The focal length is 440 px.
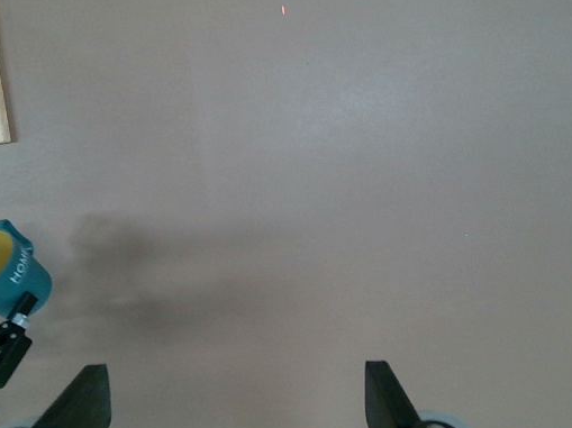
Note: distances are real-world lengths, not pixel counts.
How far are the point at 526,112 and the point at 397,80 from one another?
0.613 feet

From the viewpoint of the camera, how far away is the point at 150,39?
1.965 feet

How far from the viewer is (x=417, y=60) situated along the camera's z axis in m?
0.607

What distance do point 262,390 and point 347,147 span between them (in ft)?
1.279

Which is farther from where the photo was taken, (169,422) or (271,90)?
(169,422)

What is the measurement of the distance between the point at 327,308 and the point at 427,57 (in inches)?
15.12

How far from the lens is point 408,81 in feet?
2.003

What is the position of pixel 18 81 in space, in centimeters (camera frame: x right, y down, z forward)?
(-38.5, -19.1, 60.4)

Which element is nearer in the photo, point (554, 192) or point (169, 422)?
point (554, 192)

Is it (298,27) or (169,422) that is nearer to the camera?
(298,27)

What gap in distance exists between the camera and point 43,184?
0.624m

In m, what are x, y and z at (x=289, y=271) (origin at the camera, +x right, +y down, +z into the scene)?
(0.004, 0.084, 0.645)

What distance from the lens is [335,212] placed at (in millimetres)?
634

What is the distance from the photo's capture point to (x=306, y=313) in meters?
0.654

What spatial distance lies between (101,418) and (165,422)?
24.00 inches

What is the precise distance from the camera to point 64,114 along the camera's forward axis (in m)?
0.611

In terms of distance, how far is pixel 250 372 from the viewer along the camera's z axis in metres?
0.665

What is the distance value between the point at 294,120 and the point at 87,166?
0.310 metres

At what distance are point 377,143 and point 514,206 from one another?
8.58 inches

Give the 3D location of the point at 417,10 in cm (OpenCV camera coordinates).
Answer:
(17.9, -27.9, 59.8)

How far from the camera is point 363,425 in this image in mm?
679
